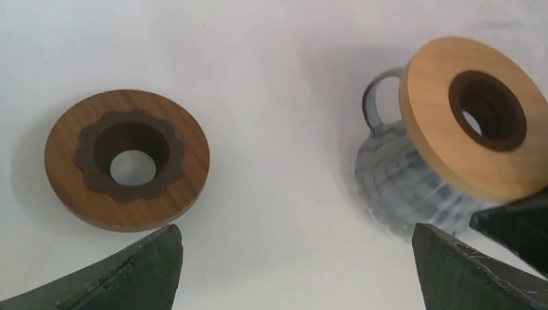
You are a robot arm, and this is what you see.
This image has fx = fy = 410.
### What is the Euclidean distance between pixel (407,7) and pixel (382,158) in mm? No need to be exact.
about 244 mm

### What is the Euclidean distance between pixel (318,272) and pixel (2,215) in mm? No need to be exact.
about 208 mm

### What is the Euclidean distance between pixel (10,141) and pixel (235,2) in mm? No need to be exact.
about 223 mm

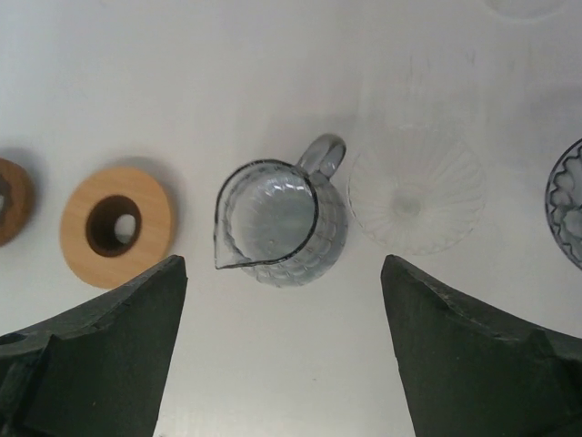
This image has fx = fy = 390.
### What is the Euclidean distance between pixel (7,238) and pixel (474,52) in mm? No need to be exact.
about 498 mm

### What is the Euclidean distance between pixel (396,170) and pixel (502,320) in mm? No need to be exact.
about 288 mm

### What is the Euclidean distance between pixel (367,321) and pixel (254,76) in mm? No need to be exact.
about 266 mm

